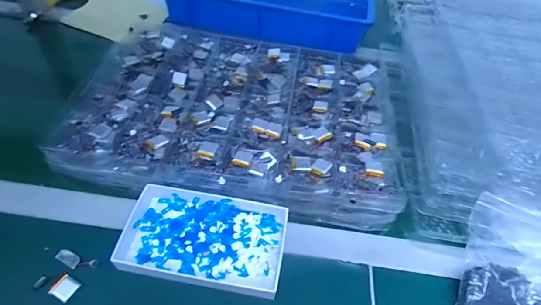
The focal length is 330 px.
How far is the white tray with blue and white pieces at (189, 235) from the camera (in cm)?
38.1
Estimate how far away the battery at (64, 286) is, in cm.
34.3
